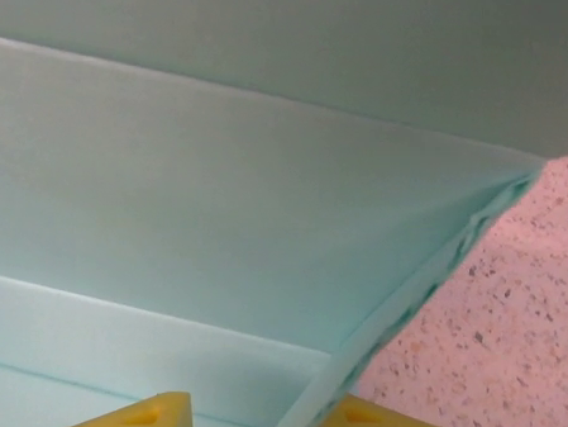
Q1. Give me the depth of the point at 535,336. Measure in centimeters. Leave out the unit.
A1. 20.3

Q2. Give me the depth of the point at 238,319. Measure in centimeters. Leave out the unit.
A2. 12.4

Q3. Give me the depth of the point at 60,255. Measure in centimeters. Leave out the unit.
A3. 11.3

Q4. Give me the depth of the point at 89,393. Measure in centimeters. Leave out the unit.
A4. 14.9

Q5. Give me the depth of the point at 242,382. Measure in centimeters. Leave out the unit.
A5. 14.2

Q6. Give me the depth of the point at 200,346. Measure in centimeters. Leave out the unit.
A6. 13.7

